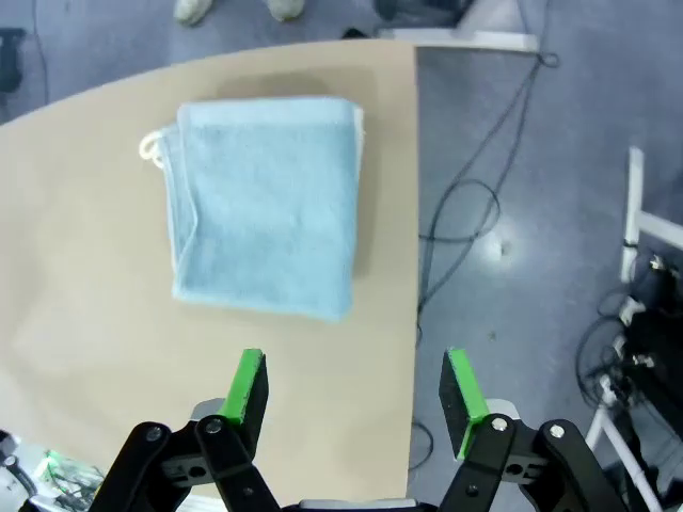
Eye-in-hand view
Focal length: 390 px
Depth to the surface at 592,232, please. Report lengths in mm.
1183 mm
Depth to the surface at 175,192, please. Report lengths in mm.
333 mm
Depth to the surface at 550,341, please. Report lengths in mm.
1325 mm
